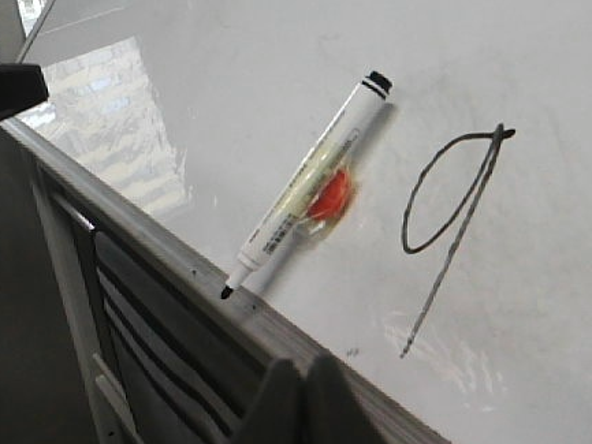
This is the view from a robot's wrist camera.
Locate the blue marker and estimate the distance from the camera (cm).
not in the image
